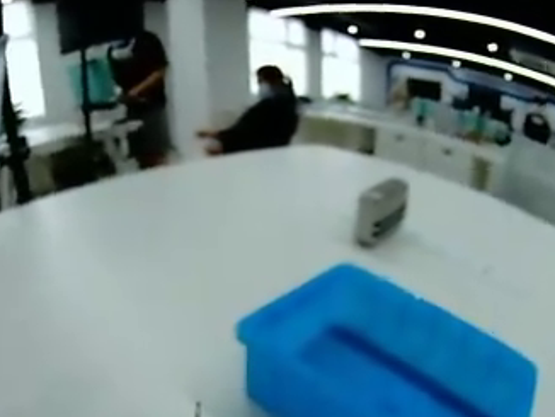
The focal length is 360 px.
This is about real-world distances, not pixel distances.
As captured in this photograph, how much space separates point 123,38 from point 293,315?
1.691 m

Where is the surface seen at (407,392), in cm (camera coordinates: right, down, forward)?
(9.6, 11.8, 21.7)

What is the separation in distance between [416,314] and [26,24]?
4.505 metres

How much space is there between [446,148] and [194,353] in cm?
245.9

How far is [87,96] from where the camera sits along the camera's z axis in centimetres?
150.4

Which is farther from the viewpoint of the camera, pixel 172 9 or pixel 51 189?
pixel 172 9

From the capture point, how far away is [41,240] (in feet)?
1.355

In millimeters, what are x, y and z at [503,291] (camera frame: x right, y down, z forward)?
(283, 78, 378)

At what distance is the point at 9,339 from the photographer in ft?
0.734

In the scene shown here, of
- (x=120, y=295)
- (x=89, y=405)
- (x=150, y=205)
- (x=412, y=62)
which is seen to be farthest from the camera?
(x=412, y=62)

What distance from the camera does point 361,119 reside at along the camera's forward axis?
2913 mm

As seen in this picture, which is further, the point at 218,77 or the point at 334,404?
the point at 218,77

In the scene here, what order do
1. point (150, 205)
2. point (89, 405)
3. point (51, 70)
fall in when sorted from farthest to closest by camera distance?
point (51, 70)
point (150, 205)
point (89, 405)

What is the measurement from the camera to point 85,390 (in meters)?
0.189

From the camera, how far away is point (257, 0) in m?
4.558

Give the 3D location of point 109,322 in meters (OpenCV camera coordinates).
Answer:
(-0.136, 0.090, 0.262)

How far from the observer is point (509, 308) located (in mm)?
344

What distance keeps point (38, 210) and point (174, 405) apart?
506mm

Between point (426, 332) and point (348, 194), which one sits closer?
point (426, 332)

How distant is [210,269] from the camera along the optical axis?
36.0 centimetres

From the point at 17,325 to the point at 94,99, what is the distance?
1582mm

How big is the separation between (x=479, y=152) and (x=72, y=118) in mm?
3996

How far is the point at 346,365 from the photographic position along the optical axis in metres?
0.239
